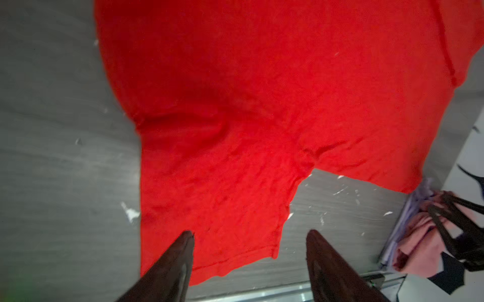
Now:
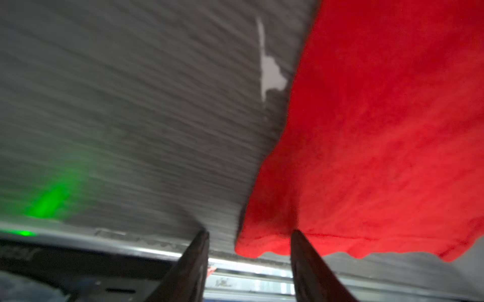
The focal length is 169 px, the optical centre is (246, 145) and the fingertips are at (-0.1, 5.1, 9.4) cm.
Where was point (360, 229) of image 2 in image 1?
[213, 258]
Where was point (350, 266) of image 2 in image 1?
[232, 285]
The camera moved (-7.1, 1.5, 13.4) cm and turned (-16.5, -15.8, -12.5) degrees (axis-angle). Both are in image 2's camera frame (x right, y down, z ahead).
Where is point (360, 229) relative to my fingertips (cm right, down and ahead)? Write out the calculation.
In image 1: (213, 258)
Lens distortion: small
Without the rotation = (213, 258) rotated by (16.5, 15.8, 12.5) degrees = (246, 192)
Shift in x = 246 − 360 = -114 px
Pixels from centre = 246 − 246 = 0 px
Depth = (focal length × move right − pixels from centre × move ahead) ÷ shift = (169 × (-7.1) − 0 × 13.4) ÷ (-114) = (-1199.9 − 0) ÷ (-114) = -1199.9 ÷ (-114) = 10.5 cm
Right of the camera ≈ 7.1 cm
Down from the camera ≈ 4.9 cm
Offset = (right, down, depth) − fingertips = (7.1, 4.9, 10.5) − (-0.1, 5.1, 9.4) = (7.2, -0.2, 1.1) cm
Is that point where the fingertips would close? no
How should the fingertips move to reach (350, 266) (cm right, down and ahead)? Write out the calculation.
In image 1: (232, 285)
Lens distortion: small
Without the rotation = (232, 285) rotated by (16.5, 15.8, 12.5) degrees = (257, 216)
Shift in x = 257 − 350 = -93 px
Pixels from centre = 257 − 246 = 11 px
Depth = (focal length × move right − pixels from centre × move ahead) ÷ shift = (169 × (-7.1) − 11 × 13.4) ÷ (-93) = (-1199.9 − 147.4) ÷ (-93) = -1347.3 ÷ (-93) = 14.5 cm
Right of the camera ≈ 8.9 cm
Down from the camera ≈ 9.8 cm
Offset = (right, down, depth) − fingertips = (8.9, 9.8, 14.5) − (-0.1, 5.1, 9.4) = (9.0, 4.7, 5.1) cm
Is that point where the fingertips would close? no
